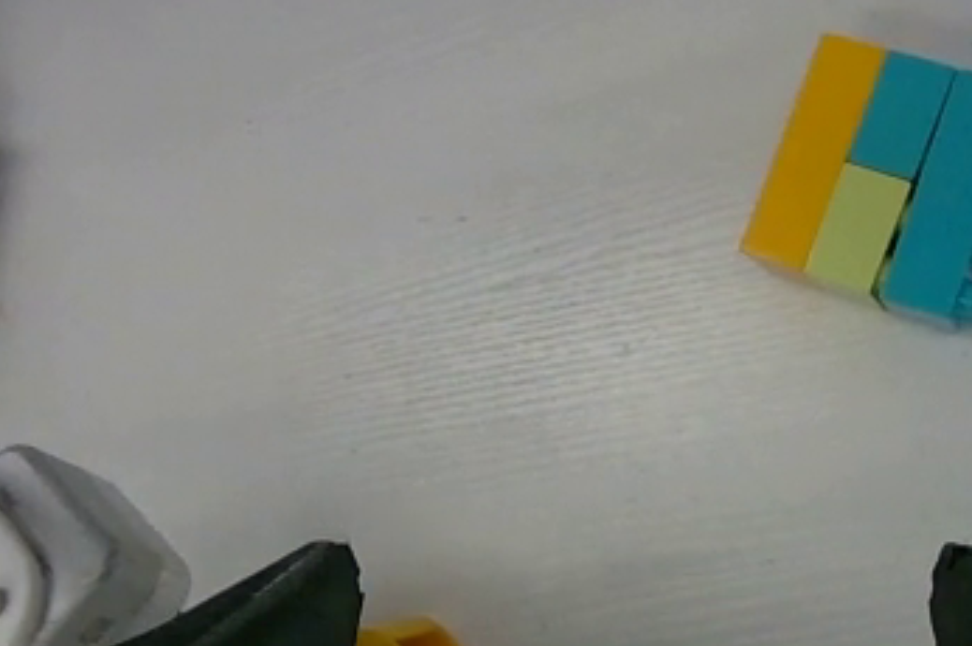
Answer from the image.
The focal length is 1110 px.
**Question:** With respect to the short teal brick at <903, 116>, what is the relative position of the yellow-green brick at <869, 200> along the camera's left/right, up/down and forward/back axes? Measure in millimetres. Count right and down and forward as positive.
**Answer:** -9, 22, 1

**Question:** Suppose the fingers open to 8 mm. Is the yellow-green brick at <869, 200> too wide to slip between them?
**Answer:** yes

